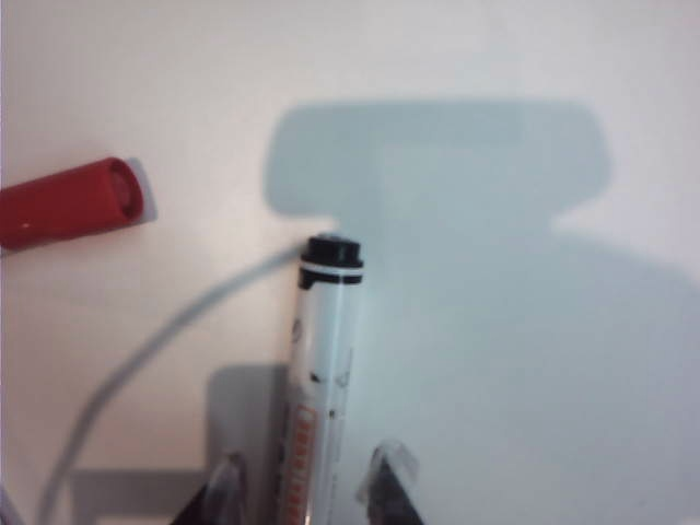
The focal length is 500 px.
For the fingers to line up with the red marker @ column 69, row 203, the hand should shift 56 mm to the left.
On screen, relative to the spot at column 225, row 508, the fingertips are higher.
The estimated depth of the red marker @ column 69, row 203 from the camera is 112 mm.
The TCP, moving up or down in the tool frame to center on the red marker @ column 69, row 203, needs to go 34 mm up.
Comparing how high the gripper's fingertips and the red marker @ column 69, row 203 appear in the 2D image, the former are lower.
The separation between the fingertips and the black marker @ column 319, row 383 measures 21 mm.
